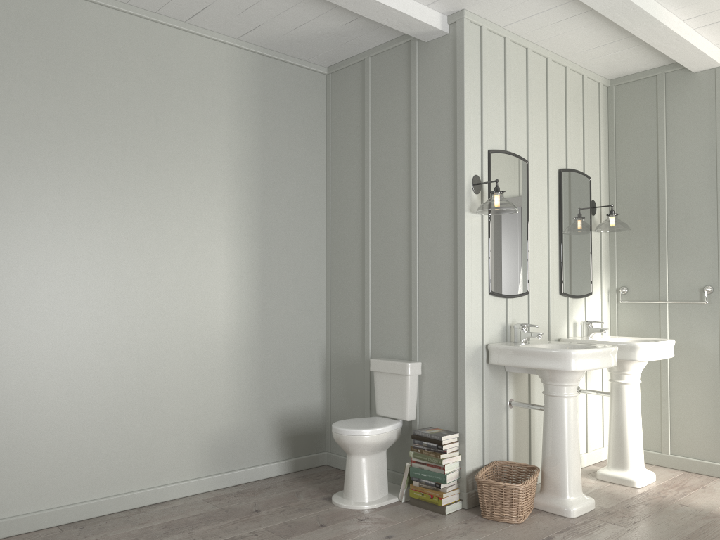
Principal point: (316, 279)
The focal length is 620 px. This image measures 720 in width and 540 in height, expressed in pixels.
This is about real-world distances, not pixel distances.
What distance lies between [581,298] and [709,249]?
2.78 feet

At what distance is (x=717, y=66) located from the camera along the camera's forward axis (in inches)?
161

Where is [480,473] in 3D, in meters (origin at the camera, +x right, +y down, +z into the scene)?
(0.89, 1.05, 3.36)

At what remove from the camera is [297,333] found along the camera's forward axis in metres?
4.17

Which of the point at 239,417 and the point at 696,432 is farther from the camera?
the point at 696,432

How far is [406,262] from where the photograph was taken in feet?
12.5

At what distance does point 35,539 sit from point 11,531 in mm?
136

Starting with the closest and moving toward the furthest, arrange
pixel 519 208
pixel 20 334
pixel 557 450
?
pixel 20 334 < pixel 557 450 < pixel 519 208

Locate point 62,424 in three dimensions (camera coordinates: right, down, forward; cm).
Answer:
(-130, 74, 318)

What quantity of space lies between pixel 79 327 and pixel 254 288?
1.12 m

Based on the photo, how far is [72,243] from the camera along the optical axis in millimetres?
3227

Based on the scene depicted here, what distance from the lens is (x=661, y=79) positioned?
4346 millimetres

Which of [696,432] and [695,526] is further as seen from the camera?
[696,432]

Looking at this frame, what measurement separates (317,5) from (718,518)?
350 centimetres

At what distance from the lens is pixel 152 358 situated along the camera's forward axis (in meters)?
3.50

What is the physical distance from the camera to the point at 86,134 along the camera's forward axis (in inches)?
129

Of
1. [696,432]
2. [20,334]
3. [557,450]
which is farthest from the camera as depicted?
[696,432]

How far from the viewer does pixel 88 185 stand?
3.29 m

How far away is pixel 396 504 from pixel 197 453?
119cm

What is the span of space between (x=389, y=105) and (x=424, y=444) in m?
2.07

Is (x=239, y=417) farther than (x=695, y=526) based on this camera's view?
Yes

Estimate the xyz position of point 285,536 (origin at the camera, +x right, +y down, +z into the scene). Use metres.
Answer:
(-0.15, 1.25, 3.01)

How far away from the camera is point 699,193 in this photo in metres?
4.16
